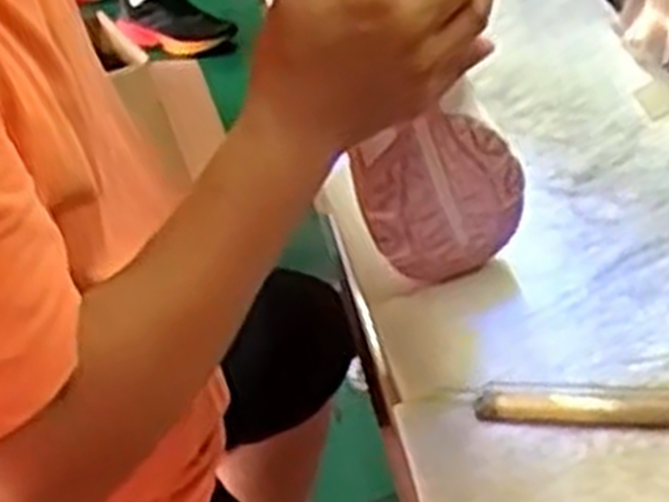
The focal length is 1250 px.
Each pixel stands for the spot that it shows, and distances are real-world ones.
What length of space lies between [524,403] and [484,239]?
0.133m

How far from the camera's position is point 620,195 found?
92.2 cm

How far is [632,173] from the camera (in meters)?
0.956

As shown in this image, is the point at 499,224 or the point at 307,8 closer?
the point at 307,8

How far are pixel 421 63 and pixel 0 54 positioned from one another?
21.7cm

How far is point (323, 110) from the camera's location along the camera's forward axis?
25.69 inches

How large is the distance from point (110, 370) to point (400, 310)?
0.269 m

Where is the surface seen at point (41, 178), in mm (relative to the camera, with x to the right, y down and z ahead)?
(-151, -37, 640)

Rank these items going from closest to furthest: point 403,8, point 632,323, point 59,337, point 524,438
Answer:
point 59,337 < point 403,8 < point 524,438 < point 632,323

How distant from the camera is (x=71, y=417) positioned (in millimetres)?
595

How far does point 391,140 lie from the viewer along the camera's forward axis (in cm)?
72.9

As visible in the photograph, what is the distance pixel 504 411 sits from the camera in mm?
735

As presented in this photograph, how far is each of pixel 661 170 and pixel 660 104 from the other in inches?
3.59

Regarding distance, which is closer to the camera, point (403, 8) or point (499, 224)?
point (403, 8)

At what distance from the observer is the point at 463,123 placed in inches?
29.34

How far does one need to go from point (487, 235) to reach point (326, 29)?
24.0 cm

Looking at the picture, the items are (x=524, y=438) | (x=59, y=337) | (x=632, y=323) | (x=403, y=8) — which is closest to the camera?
(x=59, y=337)

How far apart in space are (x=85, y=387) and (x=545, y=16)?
71.6 centimetres

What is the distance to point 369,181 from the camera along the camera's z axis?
746 mm

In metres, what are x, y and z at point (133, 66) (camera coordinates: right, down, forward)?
(-0.375, -0.343, 2.329)

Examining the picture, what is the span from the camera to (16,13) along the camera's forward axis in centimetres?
67.1

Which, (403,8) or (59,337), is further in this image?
(403,8)

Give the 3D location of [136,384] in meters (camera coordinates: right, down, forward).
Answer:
(-0.098, 0.066, 0.616)
